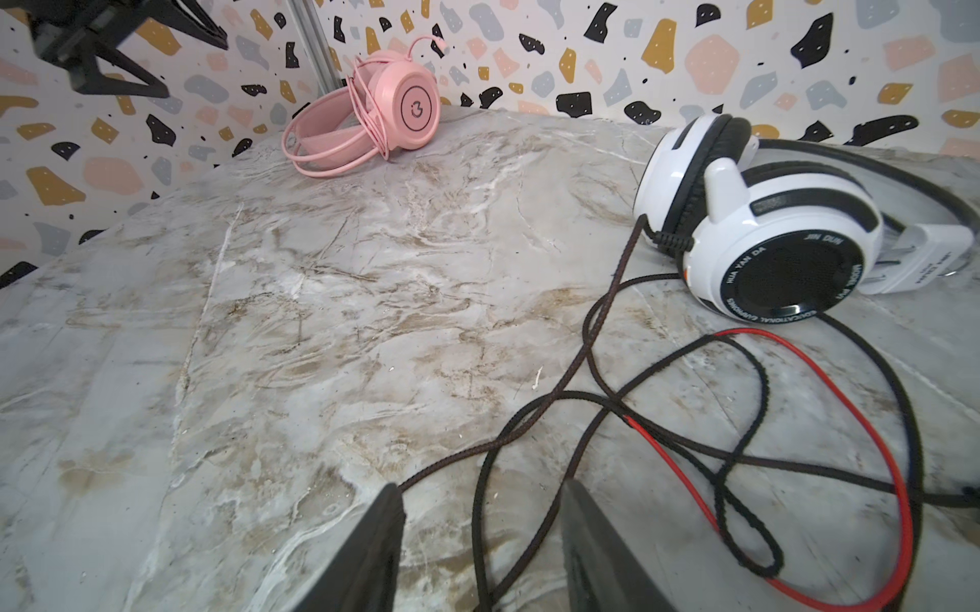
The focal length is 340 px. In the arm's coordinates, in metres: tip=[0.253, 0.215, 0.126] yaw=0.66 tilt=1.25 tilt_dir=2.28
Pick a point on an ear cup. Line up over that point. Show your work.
Ear cup: at (730, 145)
Spot straight below the gripper: (509, 574)
Error right in the picture ~ 0.168 m
Error up in the picture ~ 0.200 m
Picture right, in the arm's axes = (cos(yaw), sin(yaw)) = (cos(0.66), sin(0.66)) = (0.790, 0.613)
Picture up, in the arm's axes = (-sin(yaw), cos(yaw)) = (-0.613, 0.790)
Move = error right * picture right + error up * picture up = 0.168 * (0.790, 0.613) + 0.200 * (-0.613, 0.790) = (0.010, 0.261) m
New position = tip + move = (0.253, 0.215) + (0.010, 0.261) = (0.263, 0.476) m
Distance to move = sqrt(0.010**2 + 0.261**2) = 0.261 m
Already lined up (within 0.02 m)? 0.261 >= 0.02, so no
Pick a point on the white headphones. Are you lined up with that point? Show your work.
White headphones: at (770, 232)
Spot straight below the gripper: (509, 574)
Error right in the picture ~ 0.161 m
Error up in the picture ~ 0.129 m
Picture right, in the arm's axes = (cos(yaw), sin(yaw)) = (cos(0.66), sin(0.66)) = (0.790, 0.613)
Picture up, in the arm's axes = (-sin(yaw), cos(yaw)) = (-0.613, 0.790)
Move = error right * picture right + error up * picture up = 0.161 * (0.790, 0.613) + 0.129 * (-0.613, 0.790) = (0.048, 0.201) m
New position = tip + move = (0.253, 0.215) + (0.048, 0.201) = (0.301, 0.416) m
Distance to move = sqrt(0.048**2 + 0.201**2) = 0.207 m
Lined up (within 0.02 m)? 0.207 >= 0.02, so no
